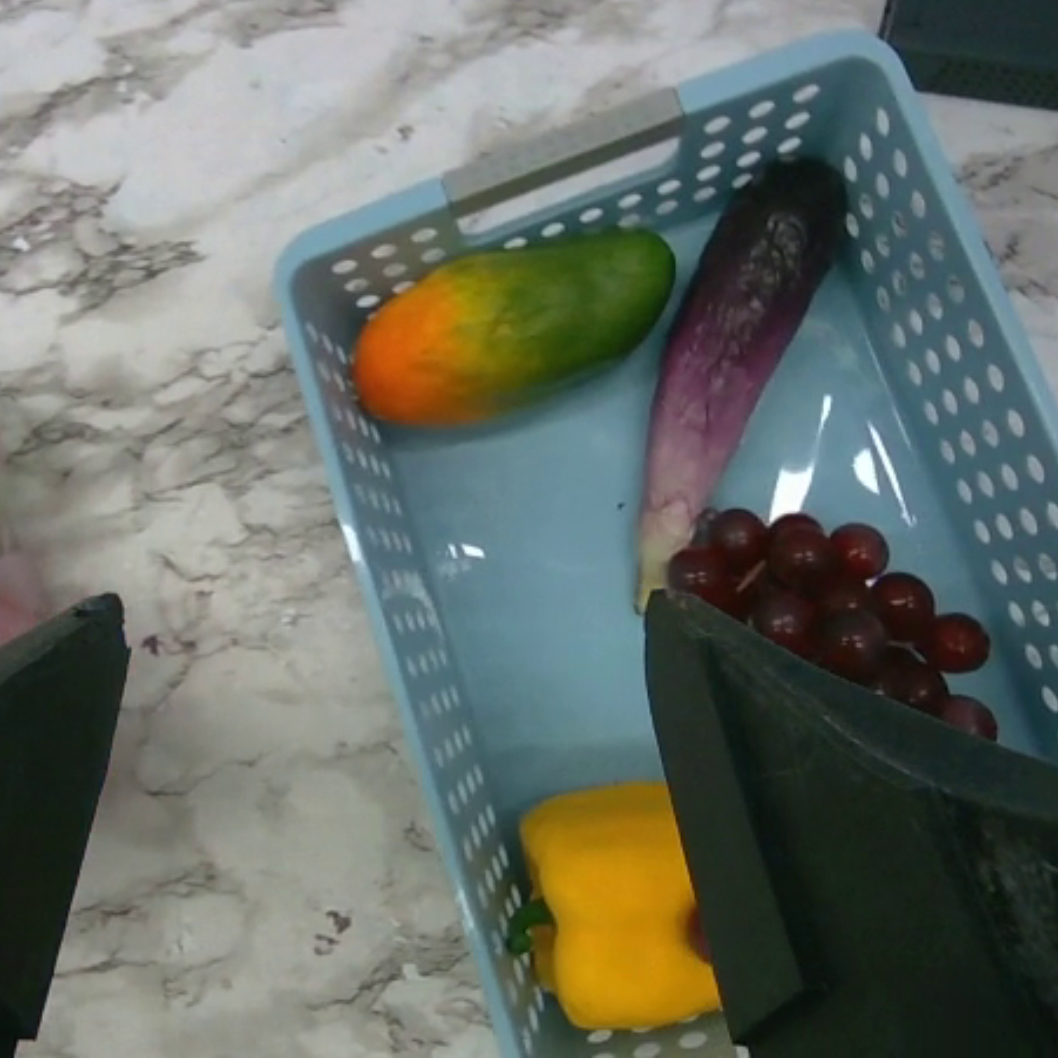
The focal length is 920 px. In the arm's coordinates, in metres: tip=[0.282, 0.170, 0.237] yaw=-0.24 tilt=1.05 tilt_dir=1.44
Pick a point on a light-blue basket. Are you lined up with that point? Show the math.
Light-blue basket: pixel (904, 418)
Spot straight below the gripper: (526, 640)
Error right in the picture ≈ 0.144 m
Error up in the picture ≈ 0.079 m
Picture right, in the arm's axes = (cos(yaw), sin(yaw)) = (cos(-0.24), sin(-0.24)) = (0.971, -0.238)
Picture up, in the arm's axes = (-sin(yaw), cos(yaw)) = (0.238, 0.971)
Move = error right * picture right + error up * picture up = 0.144 * (0.971, -0.238) + 0.079 * (0.238, 0.971) = (0.159, 0.042) m
Target = tip + move = (0.282, 0.170) + (0.159, 0.042) = (0.441, 0.212) m
Distance to move = sqrt(0.159^2 + 0.042^2) = 0.164 m
Lined up (within 0.02 m)? 0.164 >= 0.02, so no
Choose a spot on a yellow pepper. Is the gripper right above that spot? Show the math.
Yellow pepper: pixel (608, 918)
Spot straight below the gripper: (526, 640)
Error right in the picture ≈ 0.029 m
Error up in the picture ≈ -0.085 m
Picture right, in the arm's axes = (cos(yaw), sin(yaw)) = (cos(-0.24), sin(-0.24)) = (0.971, -0.238)
Picture up, in the arm's axes = (-sin(yaw), cos(yaw)) = (0.238, 0.971)
Move = error right * picture right + error up * picture up = 0.029 * (0.971, -0.238) + (-0.085) * (0.238, 0.971) = (0.008, -0.089) m
Target = tip + move = (0.282, 0.170) + (0.008, -0.089) = (0.290, 0.081) m
Distance to move = sqrt(0.008^2 + (-0.089)^2) = 0.089 m
Lined up (within 0.02 m)? 0.089 >= 0.02, so no
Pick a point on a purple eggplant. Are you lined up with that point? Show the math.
Purple eggplant: pixel (775, 242)
Spot straight below the gripper: (526, 640)
Error right in the picture ≈ 0.096 m
Error up in the picture ≈ 0.133 m
Picture right, in the arm's axes = (cos(yaw), sin(yaw)) = (cos(-0.24), sin(-0.24)) = (0.971, -0.238)
Picture up, in the arm's axes = (-sin(yaw), cos(yaw)) = (0.238, 0.971)
Move = error right * picture right + error up * picture up = 0.096 * (0.971, -0.238) + 0.133 * (0.238, 0.971) = (0.125, 0.106) m
Target = tip + move = (0.282, 0.170) + (0.125, 0.106) = (0.407, 0.276) m
Distance to move = sqrt(0.125^2 + 0.106^2) = 0.164 m
Lined up (within 0.02 m)? 0.164 >= 0.02, so no
